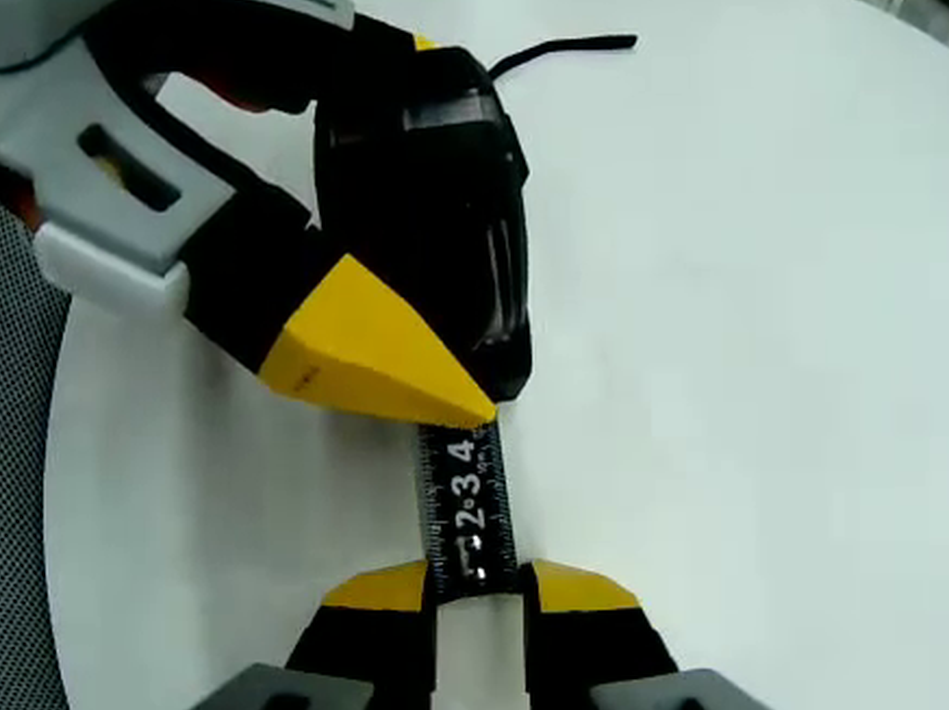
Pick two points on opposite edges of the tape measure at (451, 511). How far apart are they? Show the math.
Real size ~ 2.3 cm
Edge pixels: (421, 516), (507, 503)
Apparent size = sqrt((507 - 421)**2 + (516 - 503)**2) = 87 px
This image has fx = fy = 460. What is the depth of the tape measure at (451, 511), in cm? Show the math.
Distance = focal length * real size / apparent size = 460 * 2.3 / 87 = 12.2 cm
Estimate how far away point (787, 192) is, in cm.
17.3
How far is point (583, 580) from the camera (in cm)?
9.0
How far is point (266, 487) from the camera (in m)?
0.136
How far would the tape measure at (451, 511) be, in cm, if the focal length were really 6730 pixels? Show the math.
Distance = focal length * real size / apparent size = 6730 * 2.3 / 87 = 177.9 cm
